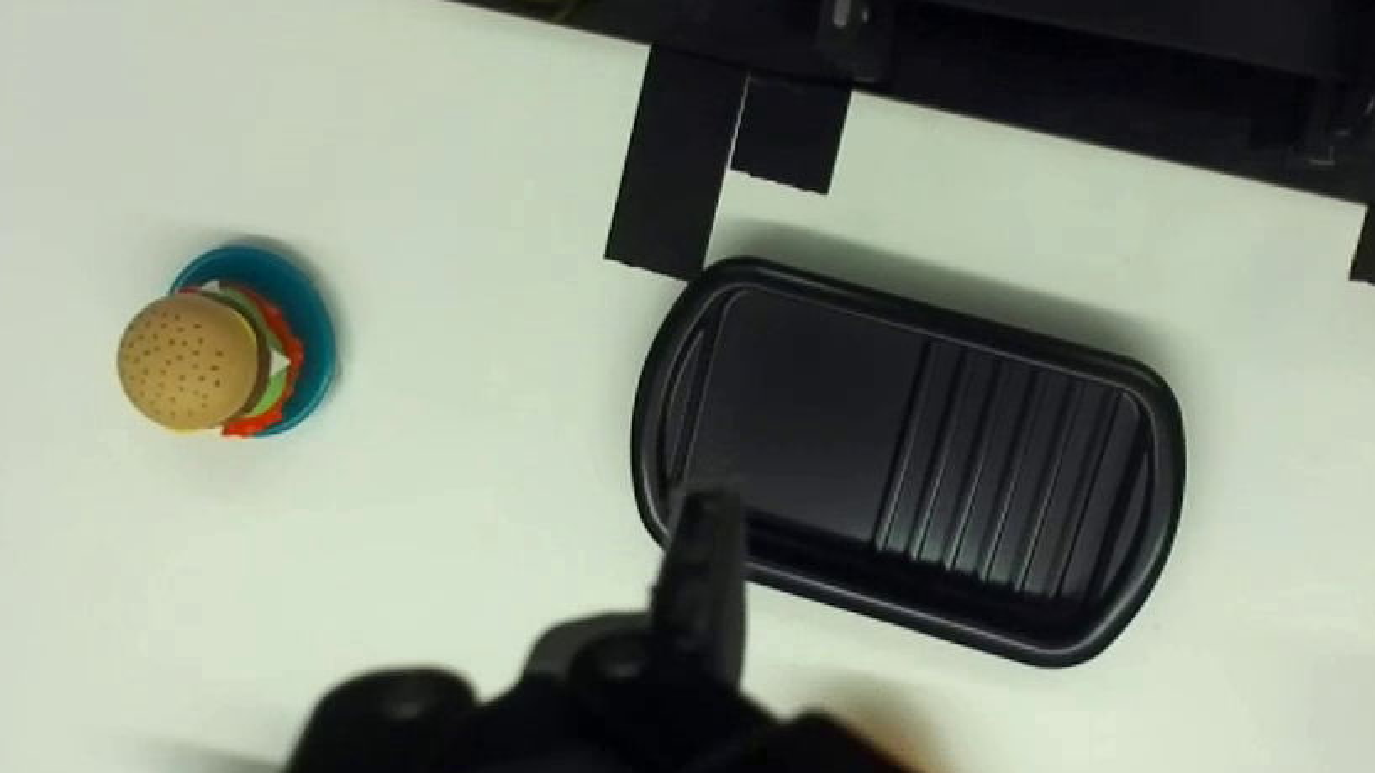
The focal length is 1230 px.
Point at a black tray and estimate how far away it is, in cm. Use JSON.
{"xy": [950, 452], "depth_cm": 59.6}
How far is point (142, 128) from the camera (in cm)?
64.5
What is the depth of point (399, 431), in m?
0.648
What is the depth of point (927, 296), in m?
0.593
